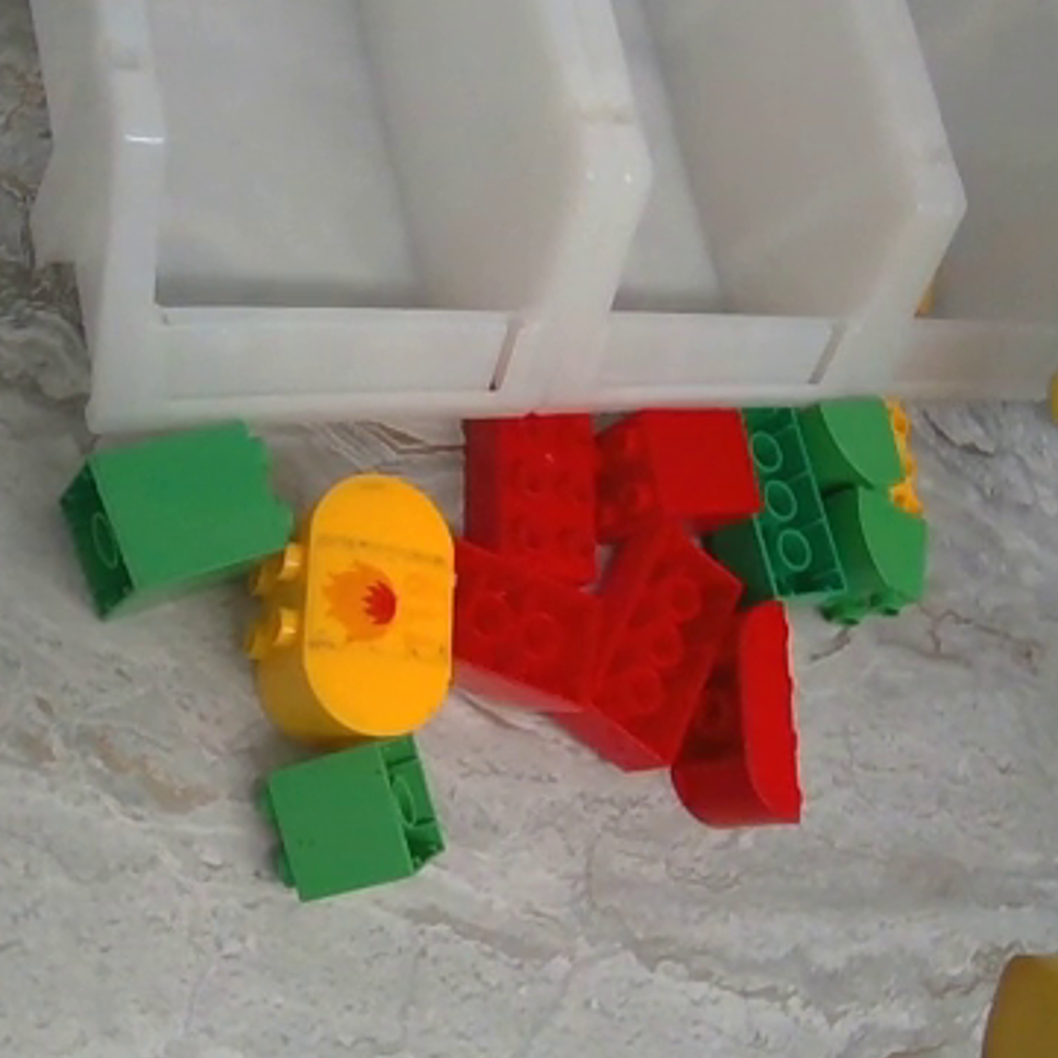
How far from the camera would you say the plain green cube is? -> 252 mm
What's the actual width across the plain green cube? -> 48 mm
